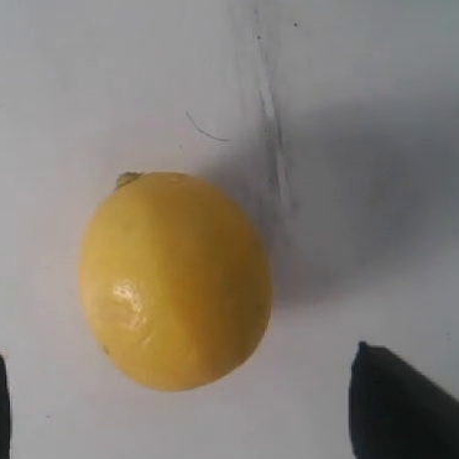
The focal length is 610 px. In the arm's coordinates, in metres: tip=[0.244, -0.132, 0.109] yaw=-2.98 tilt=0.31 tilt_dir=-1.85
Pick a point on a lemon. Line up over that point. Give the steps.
Lemon: pixel (172, 269)
Going straight down, the gripper lands at: (156, 334)
Gap right in the image ≈ 0.004 m
Gap up in the image ≈ 0.018 m
Image right, in the arm's axes = (cos(yaw), sin(yaw)) = (cos(-2.98), sin(-2.98)) = (-0.987, -0.161)
Image up, in the arm's axes = (-sin(yaw), cos(yaw)) = (0.161, -0.987)
Move = gap right × image right + gap up × image up = 0.004 × (-0.987, -0.161) + 0.018 × (0.161, -0.987) = (-0.001, -0.018) m
Target = tip + move = (0.244, -0.132) + (-0.001, -0.018) = (0.243, -0.150) m
Length of the move = √((-0.001)² + (-0.018)²) = 0.018 m
Lined up to begin with (within 0.02 m)? 0.018 < 0.02, so yes
